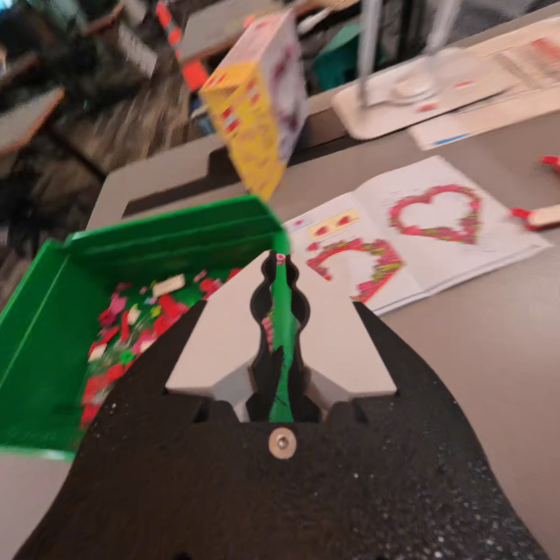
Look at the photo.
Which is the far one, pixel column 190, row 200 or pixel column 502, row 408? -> Pixel column 190, row 200.
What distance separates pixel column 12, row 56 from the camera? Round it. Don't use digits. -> One hundred sixteen inches.
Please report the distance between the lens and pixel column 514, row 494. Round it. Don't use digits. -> Six inches.
